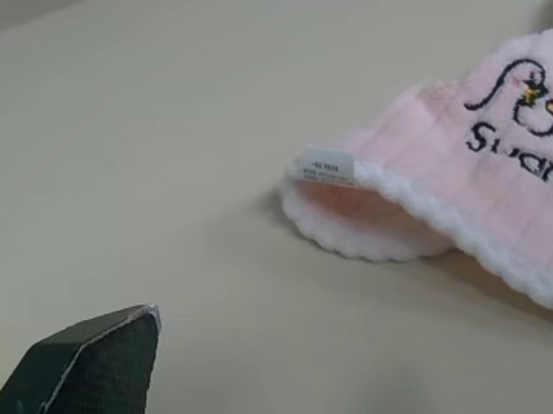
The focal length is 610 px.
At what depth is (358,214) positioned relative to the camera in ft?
0.685

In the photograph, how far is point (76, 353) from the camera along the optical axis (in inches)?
2.85

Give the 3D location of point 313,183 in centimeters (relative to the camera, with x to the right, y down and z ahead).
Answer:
(1.3, -0.8, 21.8)

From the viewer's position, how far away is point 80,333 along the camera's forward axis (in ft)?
0.266

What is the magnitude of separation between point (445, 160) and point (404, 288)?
0.043 metres

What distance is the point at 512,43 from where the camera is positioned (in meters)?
0.212

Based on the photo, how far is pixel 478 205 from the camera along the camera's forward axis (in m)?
0.184

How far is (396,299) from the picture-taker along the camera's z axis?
0.186 metres

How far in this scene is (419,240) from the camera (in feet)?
0.653

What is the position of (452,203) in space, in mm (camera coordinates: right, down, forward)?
(54, -1, 185)

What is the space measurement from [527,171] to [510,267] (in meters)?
0.033

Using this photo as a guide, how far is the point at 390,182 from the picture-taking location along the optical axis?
186mm

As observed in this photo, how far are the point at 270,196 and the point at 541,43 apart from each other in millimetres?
107

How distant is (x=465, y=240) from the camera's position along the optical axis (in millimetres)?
177

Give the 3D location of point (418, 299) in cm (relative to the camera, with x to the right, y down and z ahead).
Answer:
(4.4, 2.9, 18.5)
